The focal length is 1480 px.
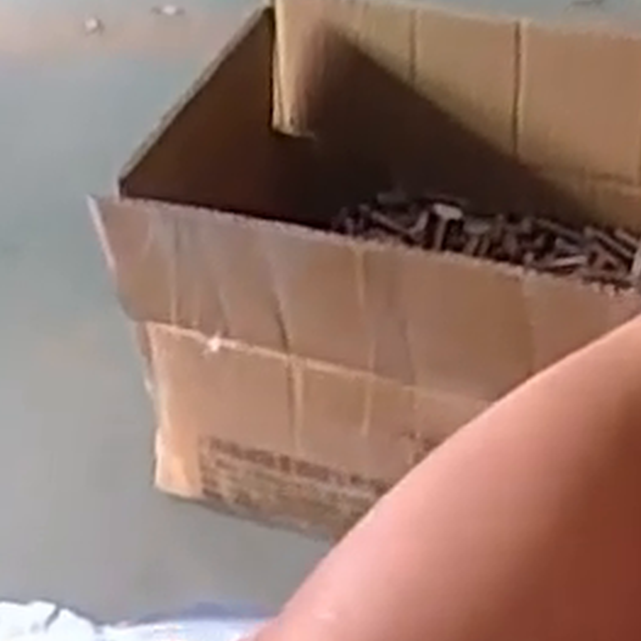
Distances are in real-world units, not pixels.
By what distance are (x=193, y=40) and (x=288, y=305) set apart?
2.572 ft

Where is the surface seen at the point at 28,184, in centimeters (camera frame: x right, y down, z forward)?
(-28.0, -13.0, 141.6)

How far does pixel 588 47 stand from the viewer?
931mm

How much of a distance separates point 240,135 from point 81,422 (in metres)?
0.25

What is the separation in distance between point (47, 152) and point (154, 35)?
0.22 metres

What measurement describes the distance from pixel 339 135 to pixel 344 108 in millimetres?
20

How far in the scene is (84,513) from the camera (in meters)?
1.08

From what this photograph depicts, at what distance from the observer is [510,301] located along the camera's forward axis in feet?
2.51

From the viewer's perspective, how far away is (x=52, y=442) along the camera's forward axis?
1.10 metres

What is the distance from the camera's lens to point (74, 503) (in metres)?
1.08

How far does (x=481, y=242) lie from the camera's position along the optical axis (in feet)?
3.35

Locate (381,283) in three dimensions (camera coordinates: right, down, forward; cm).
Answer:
(3.3, -2.0, 79.9)

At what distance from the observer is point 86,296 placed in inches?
48.39

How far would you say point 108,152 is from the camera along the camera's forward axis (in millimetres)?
1444

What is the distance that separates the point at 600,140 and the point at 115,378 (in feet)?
1.31

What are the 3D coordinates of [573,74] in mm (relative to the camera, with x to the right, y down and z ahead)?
(161, -156, 951)

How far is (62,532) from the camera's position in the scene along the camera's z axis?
1078mm
